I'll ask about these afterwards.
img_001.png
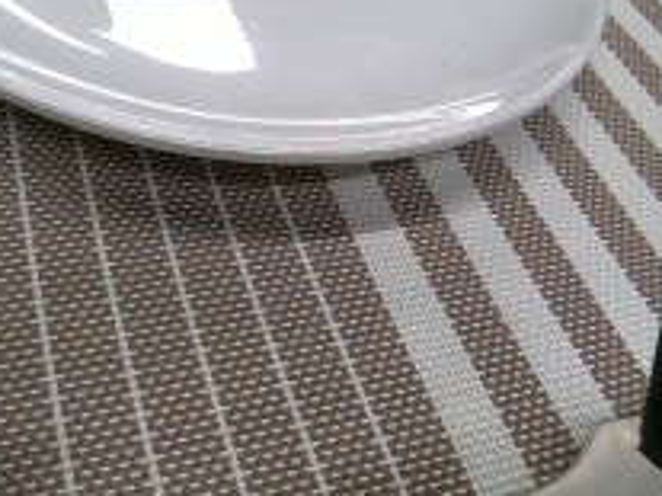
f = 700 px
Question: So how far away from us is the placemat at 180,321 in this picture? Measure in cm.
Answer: Roughly 12.3 cm.

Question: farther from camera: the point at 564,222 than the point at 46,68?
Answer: Yes.

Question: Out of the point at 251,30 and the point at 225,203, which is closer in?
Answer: The point at 225,203.

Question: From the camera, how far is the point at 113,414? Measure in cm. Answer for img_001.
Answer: Roughly 10.9 cm.

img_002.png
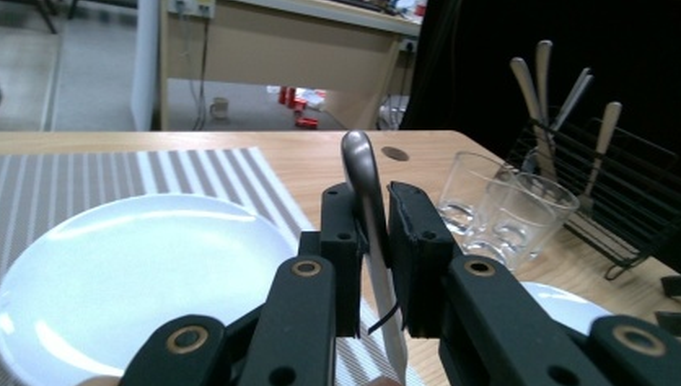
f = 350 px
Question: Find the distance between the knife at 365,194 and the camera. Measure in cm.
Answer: Roughly 8.9 cm.

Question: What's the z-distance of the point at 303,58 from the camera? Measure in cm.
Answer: Roughly 174.6 cm.

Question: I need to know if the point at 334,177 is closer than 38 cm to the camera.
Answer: No.

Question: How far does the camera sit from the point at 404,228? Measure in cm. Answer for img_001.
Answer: Roughly 15.0 cm.

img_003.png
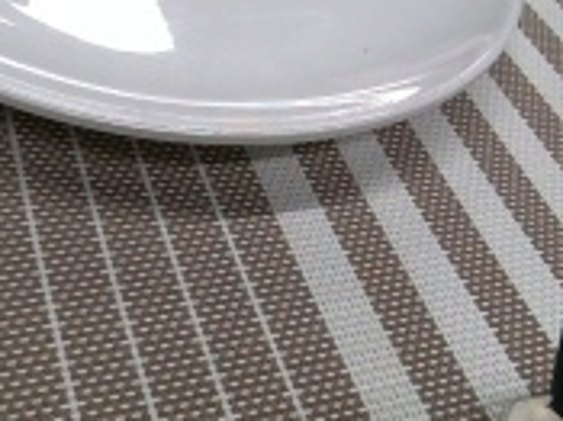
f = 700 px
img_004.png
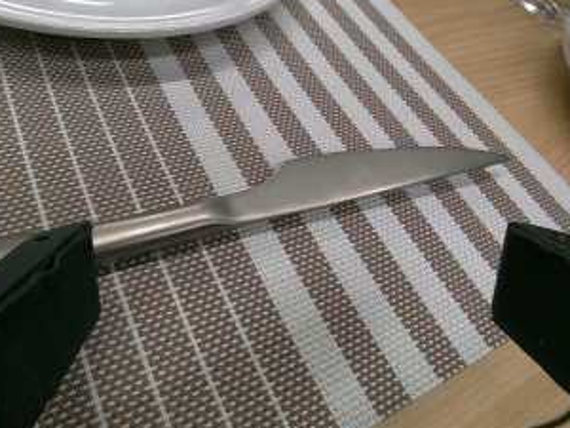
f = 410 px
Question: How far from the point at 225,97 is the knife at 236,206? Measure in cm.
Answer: Roughly 5.4 cm.

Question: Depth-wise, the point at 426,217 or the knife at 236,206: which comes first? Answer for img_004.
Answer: The knife at 236,206.

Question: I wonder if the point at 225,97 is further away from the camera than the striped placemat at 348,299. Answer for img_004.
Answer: Yes.

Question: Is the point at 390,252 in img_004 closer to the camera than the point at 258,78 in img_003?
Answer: Yes.

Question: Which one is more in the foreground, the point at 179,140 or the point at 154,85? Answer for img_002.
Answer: The point at 179,140.

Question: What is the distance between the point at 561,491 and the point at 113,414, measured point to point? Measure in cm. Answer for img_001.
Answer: Roughly 7.4 cm.

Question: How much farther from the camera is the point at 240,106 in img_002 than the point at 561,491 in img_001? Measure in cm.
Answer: 215.3 cm.

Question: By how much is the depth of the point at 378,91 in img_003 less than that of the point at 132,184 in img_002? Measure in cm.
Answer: 21.5 cm.

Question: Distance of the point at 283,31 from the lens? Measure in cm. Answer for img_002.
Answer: Roughly 160.9 cm.

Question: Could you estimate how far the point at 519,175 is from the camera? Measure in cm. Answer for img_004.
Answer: Roughly 18.2 cm.

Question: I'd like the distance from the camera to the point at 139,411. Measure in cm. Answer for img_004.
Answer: Roughly 9.3 cm.

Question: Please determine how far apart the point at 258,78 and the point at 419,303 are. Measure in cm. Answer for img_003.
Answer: Roughly 6.2 cm.

